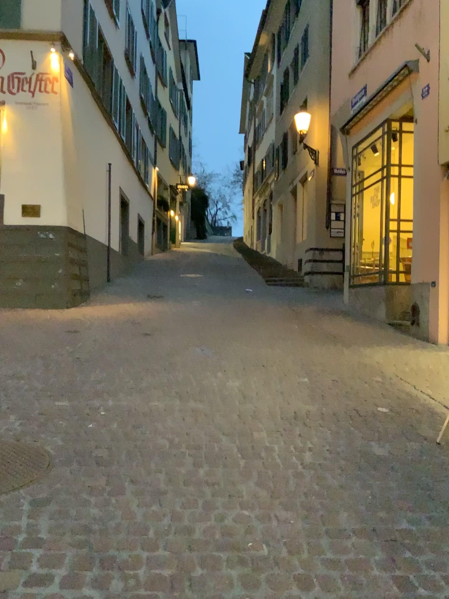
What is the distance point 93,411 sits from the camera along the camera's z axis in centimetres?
351

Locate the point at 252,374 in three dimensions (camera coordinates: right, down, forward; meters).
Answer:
(0.28, 0.78, 4.73)

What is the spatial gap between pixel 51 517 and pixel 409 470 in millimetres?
1945

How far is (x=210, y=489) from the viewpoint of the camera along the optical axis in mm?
2506

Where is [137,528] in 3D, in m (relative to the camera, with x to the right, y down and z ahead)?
(-0.37, 1.01, 2.12)

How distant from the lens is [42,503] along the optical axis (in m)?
2.29

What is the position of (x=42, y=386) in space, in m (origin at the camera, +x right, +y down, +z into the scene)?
(-1.47, 0.76, 4.03)

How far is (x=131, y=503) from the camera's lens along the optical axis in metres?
2.32

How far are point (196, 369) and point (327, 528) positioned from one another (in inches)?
107

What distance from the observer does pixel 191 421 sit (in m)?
3.42

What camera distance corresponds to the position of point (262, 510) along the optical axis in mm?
2348

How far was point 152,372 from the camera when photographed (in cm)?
465

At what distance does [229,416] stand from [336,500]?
1.22 metres

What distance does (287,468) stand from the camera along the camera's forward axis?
2.79 m

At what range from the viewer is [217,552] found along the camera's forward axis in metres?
2.00

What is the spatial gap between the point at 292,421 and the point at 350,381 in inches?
49.3

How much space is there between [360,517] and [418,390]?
2.29 metres
